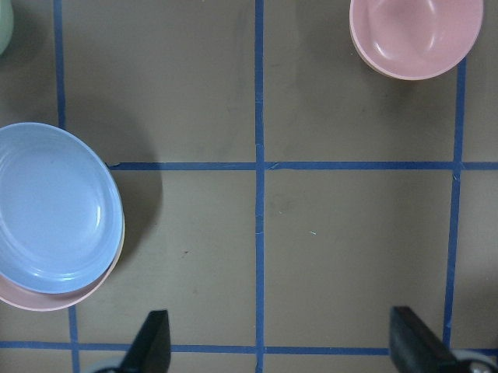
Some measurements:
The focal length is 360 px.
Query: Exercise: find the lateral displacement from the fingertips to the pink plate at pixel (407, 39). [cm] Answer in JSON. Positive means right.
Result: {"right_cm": 16.9}
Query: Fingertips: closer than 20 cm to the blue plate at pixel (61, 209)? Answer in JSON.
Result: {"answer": false}
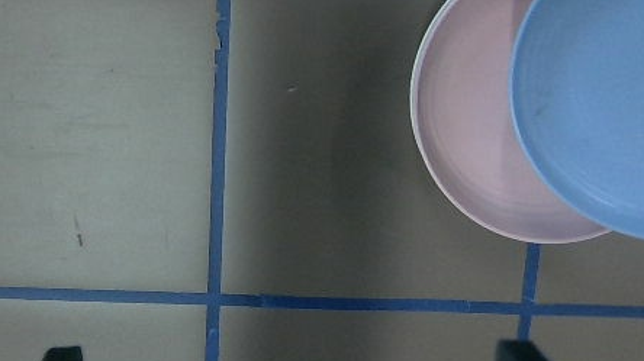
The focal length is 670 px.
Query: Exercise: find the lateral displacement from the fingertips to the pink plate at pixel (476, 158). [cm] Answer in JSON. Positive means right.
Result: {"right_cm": 16.6}
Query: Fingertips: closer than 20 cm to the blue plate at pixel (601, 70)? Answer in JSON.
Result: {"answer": false}
